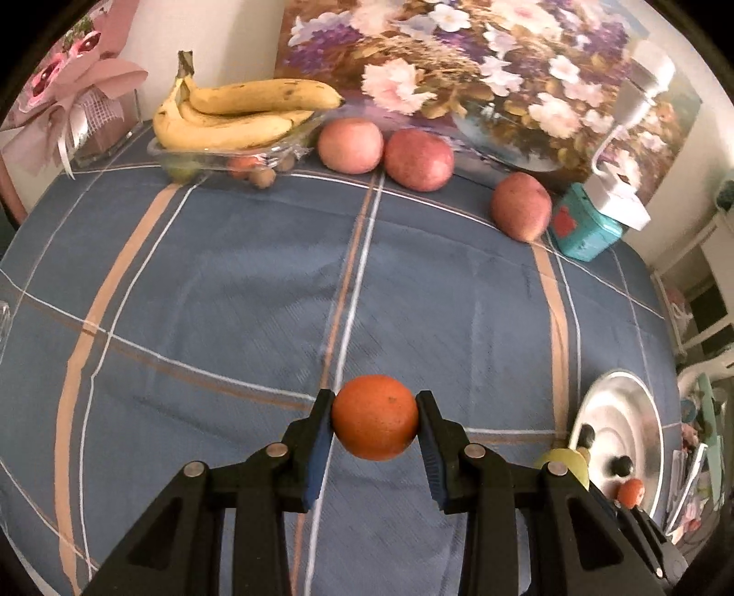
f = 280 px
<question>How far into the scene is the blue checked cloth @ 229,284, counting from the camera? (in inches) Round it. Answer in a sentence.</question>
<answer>The blue checked cloth @ 229,284 lies at roughly 8 inches from the camera.</answer>
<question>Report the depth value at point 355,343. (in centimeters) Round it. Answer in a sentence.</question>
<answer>The camera sees point 355,343 at a depth of 21 centimeters.</answer>
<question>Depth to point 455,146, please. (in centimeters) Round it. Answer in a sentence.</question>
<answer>Point 455,146 has a depth from the camera of 30 centimeters.</answer>
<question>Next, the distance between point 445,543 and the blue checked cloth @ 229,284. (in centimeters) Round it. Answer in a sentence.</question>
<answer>A string stretched from point 445,543 to the blue checked cloth @ 229,284 would measure 26 centimeters.</answer>
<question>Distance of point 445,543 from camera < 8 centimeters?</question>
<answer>nope</answer>
